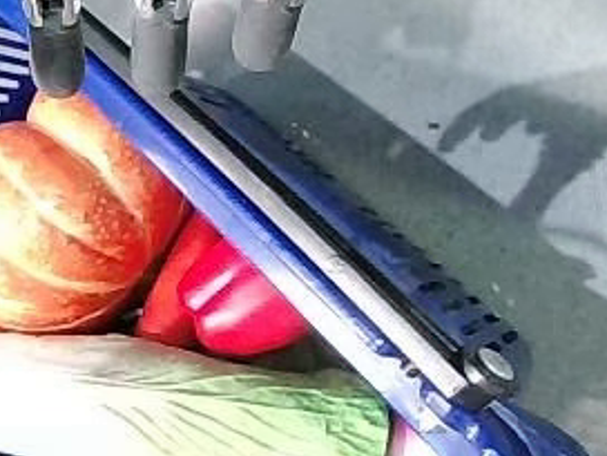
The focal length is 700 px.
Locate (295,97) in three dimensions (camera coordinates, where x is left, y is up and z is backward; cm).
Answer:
(1.0, 12.9, -72.6)

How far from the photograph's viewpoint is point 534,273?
0.655 m

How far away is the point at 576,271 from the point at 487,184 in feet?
0.317

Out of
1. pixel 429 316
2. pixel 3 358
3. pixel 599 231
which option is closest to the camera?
pixel 429 316

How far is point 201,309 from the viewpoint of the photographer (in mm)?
443

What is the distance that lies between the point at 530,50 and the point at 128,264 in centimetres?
39.4

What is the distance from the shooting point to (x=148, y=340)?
1.515 feet

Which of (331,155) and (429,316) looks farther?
(331,155)

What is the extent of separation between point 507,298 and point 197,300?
319 millimetres

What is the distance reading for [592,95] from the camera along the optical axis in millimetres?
642

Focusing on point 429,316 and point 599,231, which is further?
point 599,231

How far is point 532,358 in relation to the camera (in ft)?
2.152

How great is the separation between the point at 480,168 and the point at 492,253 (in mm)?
73

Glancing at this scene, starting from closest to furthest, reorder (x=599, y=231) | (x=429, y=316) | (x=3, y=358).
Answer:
1. (x=429, y=316)
2. (x=3, y=358)
3. (x=599, y=231)

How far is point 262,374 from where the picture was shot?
1.473 feet

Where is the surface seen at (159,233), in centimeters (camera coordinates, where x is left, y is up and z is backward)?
(9.1, -0.3, -44.9)

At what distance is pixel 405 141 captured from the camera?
0.687m

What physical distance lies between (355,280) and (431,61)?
438mm

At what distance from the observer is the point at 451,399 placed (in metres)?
0.266

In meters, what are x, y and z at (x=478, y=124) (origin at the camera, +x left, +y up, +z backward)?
(-0.141, 0.087, -0.668)

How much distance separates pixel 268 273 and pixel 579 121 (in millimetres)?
426

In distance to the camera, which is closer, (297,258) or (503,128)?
(297,258)

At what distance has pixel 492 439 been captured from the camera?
0.265 meters
